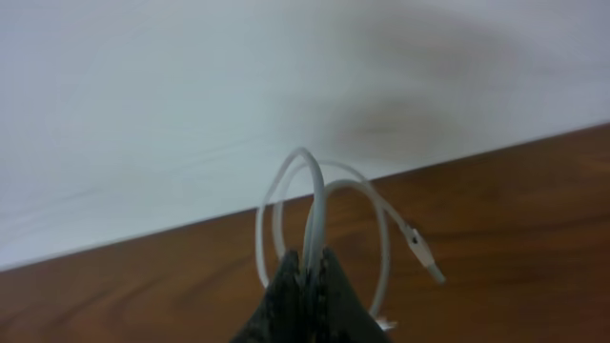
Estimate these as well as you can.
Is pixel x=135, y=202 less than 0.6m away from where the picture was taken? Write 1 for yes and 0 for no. 1
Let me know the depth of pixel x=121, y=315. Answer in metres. 0.430m
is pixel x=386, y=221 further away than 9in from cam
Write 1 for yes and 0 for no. 1
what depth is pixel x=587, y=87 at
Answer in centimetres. 32.0cm
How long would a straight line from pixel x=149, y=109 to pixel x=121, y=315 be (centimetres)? 33.3cm
